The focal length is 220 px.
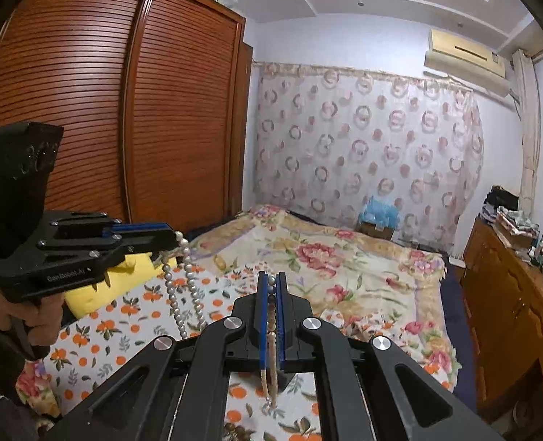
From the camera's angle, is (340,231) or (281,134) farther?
(281,134)

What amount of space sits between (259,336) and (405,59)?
7.652 ft

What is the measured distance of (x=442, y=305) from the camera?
787 mm

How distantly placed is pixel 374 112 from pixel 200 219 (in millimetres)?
1709

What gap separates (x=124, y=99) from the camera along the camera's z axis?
0.676m

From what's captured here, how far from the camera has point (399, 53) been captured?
4.451ft

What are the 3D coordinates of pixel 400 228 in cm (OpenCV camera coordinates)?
(121.3, 7.2, 186.0)

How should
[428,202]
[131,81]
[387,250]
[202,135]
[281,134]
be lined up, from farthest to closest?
[281,134] > [428,202] > [387,250] > [202,135] > [131,81]

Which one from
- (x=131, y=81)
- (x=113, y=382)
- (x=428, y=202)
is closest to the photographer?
(x=113, y=382)

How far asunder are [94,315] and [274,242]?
104.4 cm

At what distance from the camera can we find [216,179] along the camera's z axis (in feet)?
4.465

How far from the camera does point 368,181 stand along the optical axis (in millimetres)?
1928

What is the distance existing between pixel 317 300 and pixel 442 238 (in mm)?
1624

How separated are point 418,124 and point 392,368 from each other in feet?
6.978

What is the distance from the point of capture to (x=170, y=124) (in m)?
0.928

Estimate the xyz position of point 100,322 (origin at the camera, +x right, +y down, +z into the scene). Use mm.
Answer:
(-358, 211, 328)

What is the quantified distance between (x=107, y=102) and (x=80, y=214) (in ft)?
2.774

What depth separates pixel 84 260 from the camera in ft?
0.306

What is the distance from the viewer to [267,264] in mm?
1070

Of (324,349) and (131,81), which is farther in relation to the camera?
(131,81)

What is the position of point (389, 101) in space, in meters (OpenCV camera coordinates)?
(1.052, -1.068, 1.578)

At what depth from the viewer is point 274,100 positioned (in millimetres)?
2076

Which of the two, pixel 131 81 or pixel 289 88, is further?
pixel 289 88
